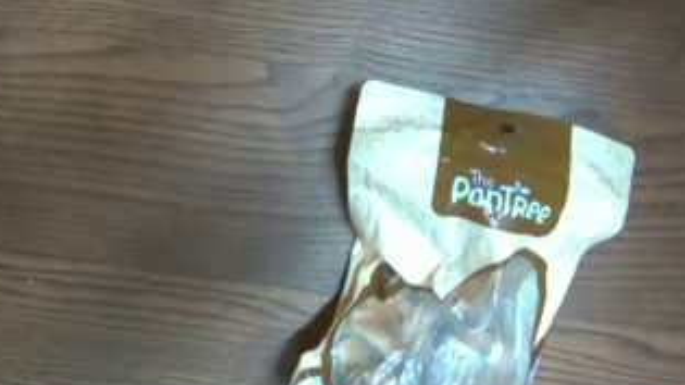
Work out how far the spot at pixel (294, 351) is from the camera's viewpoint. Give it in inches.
16 in.

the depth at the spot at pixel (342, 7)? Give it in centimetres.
39 cm.

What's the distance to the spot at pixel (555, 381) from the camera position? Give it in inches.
16 in.

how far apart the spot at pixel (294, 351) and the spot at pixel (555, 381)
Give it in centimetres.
15 cm.

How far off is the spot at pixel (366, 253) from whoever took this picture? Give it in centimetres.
38 cm.

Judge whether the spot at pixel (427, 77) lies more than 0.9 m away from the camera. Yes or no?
No.

